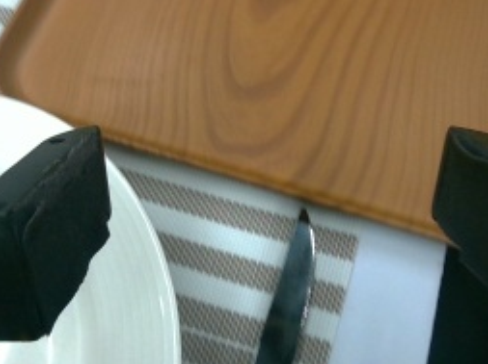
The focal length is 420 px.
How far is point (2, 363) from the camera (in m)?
0.165
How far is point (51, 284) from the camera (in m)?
0.074
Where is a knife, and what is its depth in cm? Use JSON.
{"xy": [284, 310], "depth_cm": 17.0}
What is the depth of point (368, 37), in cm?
21.2
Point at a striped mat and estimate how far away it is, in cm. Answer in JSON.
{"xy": [239, 260], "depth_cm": 18.1}
